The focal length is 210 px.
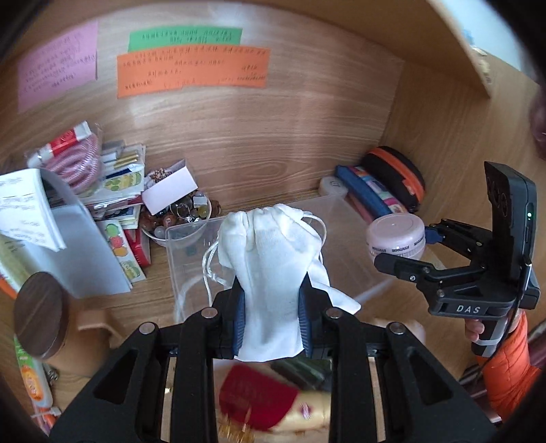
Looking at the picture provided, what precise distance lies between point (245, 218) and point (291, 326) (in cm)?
6.0

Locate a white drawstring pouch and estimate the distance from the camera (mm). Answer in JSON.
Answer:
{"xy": [273, 262], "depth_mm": 96}

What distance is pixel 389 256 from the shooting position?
0.501 feet

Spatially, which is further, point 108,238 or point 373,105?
point 373,105

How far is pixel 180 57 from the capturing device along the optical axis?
183 mm

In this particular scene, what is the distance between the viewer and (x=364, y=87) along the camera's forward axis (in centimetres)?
32.3

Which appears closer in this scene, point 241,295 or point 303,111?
point 241,295

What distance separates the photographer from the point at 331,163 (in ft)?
1.423

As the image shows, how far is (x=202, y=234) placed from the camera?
25.8cm

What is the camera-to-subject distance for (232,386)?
15.8 cm

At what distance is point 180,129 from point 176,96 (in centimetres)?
4.9

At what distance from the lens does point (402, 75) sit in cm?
31.5

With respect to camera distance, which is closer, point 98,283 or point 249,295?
point 249,295

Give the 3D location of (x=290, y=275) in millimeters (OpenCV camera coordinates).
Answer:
(8, 26, 96)

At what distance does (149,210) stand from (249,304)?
0.681 ft

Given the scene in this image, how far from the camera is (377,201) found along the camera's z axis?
1.180 feet

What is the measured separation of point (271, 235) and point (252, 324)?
0.147 feet

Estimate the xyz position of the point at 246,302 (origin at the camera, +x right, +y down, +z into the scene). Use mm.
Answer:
(-12, 39, 93)
